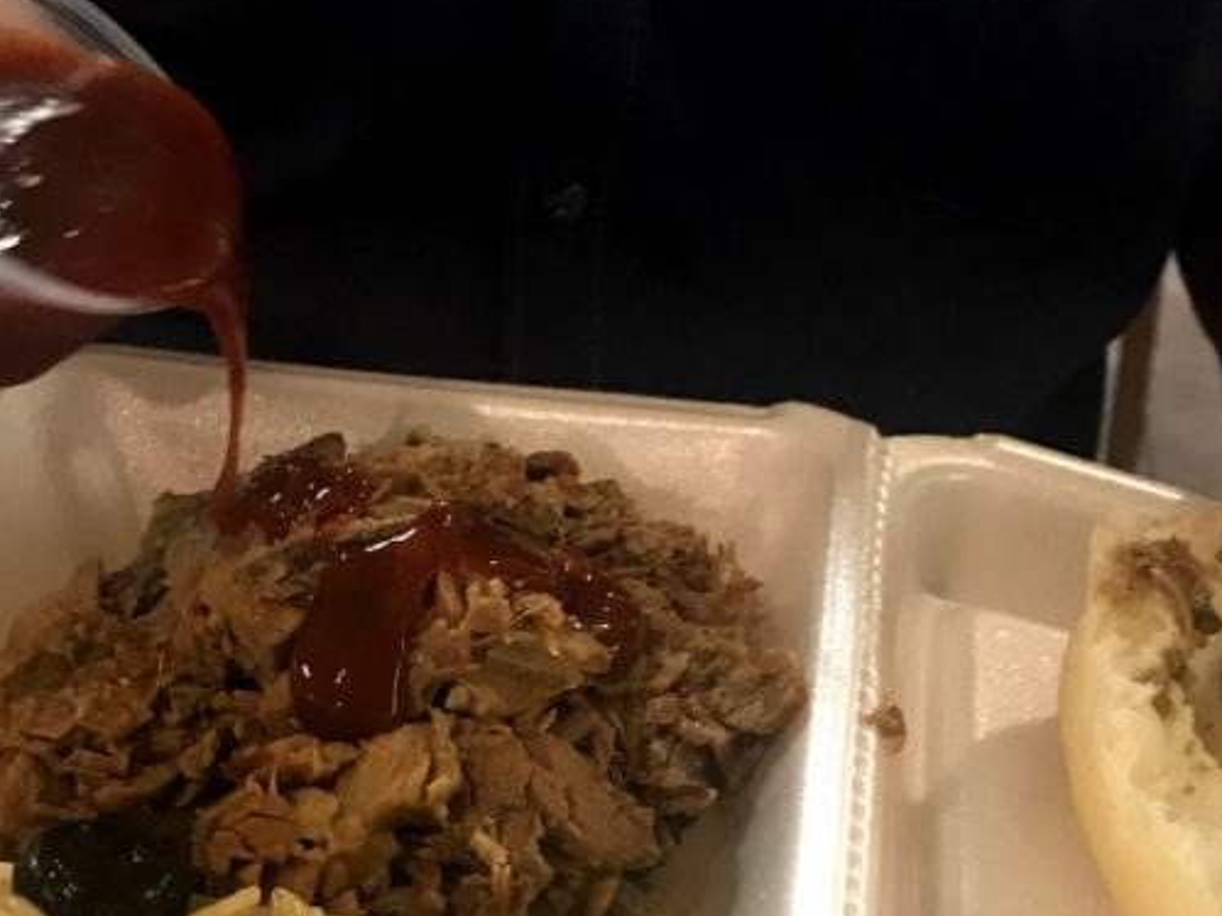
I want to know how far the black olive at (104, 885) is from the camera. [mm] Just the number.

315

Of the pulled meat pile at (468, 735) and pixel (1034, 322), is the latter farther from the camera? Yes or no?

yes

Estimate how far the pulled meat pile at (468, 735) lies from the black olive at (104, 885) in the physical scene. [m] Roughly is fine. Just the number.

0.05

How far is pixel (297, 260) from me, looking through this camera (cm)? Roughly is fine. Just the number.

44

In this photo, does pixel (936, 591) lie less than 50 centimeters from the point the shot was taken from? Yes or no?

yes

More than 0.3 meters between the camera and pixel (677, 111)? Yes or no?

yes

